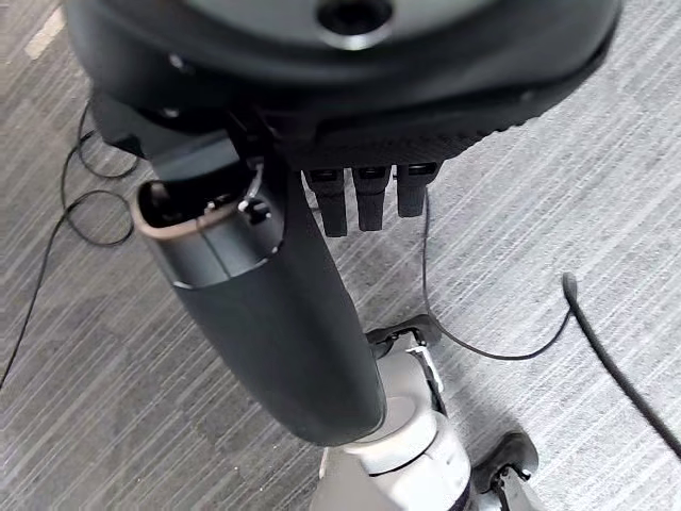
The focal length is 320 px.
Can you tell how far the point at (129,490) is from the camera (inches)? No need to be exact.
About 26 inches
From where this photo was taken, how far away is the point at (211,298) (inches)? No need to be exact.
About 3 inches
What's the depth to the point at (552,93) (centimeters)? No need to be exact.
About 5 centimeters
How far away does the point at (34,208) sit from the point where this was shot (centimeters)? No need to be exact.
About 70 centimeters
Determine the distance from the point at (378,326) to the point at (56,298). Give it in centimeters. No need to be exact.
About 69 centimeters
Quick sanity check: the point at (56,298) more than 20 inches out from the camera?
Yep
